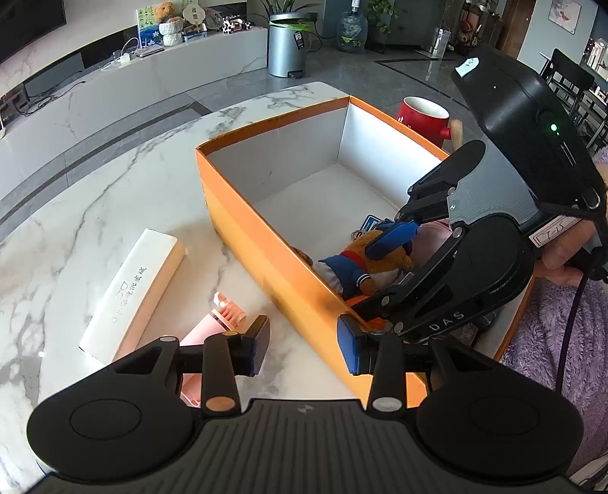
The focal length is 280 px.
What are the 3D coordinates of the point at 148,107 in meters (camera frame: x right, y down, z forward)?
(-0.875, -0.817, 1.269)

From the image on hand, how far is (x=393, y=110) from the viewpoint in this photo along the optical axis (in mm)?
1415

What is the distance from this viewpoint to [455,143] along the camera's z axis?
1.226 ft

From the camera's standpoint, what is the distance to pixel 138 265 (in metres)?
0.260

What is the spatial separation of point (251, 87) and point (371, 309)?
1624 millimetres

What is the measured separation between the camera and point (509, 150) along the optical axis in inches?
3.06

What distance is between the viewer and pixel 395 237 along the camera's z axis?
0.213m

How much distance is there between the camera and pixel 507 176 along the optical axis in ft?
0.383

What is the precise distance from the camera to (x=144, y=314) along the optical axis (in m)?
0.245

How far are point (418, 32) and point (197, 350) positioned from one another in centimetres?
341.1

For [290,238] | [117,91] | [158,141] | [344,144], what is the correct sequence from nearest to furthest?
[290,238]
[344,144]
[158,141]
[117,91]

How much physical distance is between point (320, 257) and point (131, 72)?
1510 mm

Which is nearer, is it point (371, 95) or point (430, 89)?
point (371, 95)

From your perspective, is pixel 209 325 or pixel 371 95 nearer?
pixel 209 325

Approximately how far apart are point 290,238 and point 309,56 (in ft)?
7.105

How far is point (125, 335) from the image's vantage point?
22.0 centimetres

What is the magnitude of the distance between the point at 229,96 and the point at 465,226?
1.544 metres

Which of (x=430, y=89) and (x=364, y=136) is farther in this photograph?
(x=430, y=89)

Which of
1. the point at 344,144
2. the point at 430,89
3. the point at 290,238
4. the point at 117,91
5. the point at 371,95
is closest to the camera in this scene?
the point at 290,238

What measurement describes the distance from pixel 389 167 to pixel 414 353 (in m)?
0.300

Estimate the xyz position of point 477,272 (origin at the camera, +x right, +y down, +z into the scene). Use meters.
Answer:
(0.079, 0.009, 0.113)

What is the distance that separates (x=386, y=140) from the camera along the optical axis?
12.60 inches

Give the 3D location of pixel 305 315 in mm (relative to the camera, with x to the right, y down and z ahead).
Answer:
(1, 49, 219)
